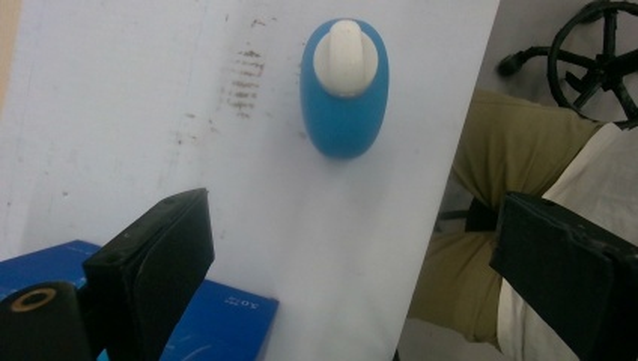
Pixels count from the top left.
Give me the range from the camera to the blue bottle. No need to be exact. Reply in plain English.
It's 163 mm away.
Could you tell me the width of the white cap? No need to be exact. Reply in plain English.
My estimate is 32 mm.
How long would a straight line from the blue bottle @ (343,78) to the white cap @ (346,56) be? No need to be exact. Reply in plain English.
11 mm
